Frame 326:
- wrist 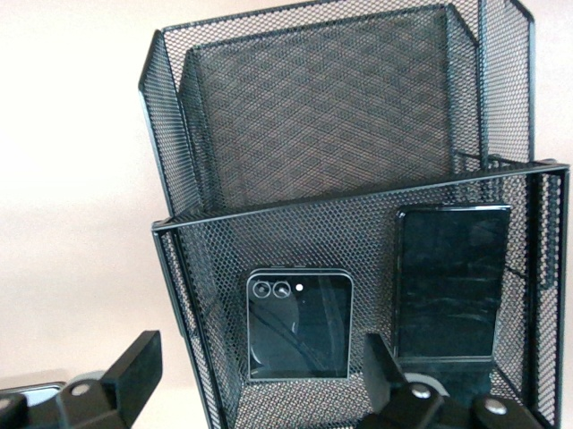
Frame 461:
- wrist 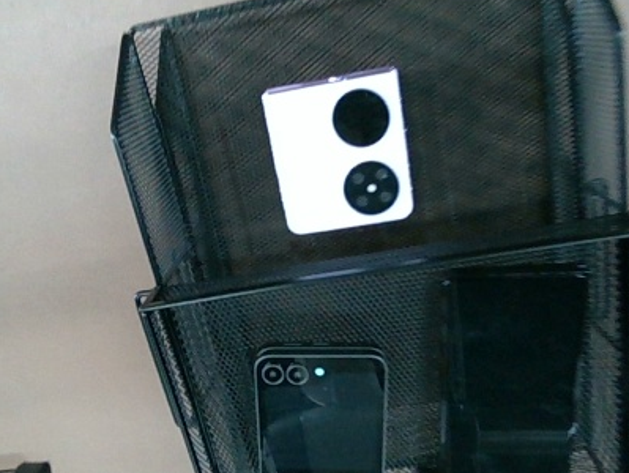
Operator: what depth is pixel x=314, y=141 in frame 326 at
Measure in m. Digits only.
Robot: 0.346
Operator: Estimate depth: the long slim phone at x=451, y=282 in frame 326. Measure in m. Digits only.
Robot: 0.231
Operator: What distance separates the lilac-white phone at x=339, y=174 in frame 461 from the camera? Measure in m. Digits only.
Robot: 0.354
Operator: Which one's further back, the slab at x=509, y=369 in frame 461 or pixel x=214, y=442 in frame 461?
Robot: pixel x=214, y=442 in frame 461
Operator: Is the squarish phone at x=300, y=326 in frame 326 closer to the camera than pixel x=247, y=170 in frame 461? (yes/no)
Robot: yes
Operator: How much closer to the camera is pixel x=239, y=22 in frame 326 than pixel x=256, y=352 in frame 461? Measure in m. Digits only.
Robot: 0.057
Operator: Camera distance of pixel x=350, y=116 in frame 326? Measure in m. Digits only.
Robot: 0.339
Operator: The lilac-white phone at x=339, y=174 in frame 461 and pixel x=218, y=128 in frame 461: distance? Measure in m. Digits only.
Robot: 0.117
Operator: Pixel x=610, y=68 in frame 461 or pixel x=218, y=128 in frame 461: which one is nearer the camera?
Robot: pixel x=610, y=68 in frame 461
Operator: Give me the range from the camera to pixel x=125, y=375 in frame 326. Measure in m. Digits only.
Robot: 0.116
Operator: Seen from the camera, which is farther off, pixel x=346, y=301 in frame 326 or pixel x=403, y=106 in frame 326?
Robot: pixel x=403, y=106 in frame 326
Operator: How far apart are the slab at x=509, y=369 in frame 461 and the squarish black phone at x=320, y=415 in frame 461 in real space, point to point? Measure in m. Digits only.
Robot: 0.105
